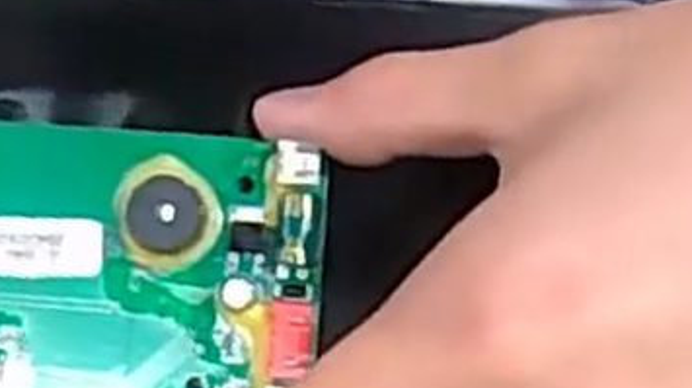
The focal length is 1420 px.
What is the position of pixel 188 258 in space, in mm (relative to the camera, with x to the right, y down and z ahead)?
(-28, 12, 254)

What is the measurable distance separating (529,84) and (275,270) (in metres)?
0.059

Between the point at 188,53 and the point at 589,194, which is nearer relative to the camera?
the point at 589,194

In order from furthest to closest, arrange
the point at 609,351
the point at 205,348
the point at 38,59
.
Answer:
the point at 38,59, the point at 205,348, the point at 609,351

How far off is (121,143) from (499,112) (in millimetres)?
72

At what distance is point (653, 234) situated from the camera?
188 mm

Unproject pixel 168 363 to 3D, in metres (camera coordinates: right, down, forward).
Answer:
(-0.032, 0.030, 0.253)

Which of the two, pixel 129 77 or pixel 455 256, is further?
pixel 129 77

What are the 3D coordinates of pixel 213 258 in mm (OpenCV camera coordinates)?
(-24, 12, 255)

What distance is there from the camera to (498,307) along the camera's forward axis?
190 millimetres

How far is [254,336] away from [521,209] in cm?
7.0

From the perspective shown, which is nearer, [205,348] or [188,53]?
[205,348]

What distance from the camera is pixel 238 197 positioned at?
0.842 ft

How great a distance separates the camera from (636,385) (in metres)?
0.190

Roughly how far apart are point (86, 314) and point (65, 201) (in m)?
0.021

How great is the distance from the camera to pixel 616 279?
18.7 centimetres

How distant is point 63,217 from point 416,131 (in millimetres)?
67

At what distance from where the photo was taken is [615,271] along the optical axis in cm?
18.7

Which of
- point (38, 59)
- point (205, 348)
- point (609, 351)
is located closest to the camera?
point (609, 351)

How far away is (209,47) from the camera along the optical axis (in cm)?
39.1

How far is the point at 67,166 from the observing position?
25.7 cm

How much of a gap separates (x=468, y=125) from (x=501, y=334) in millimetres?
51

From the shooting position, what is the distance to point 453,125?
233 mm
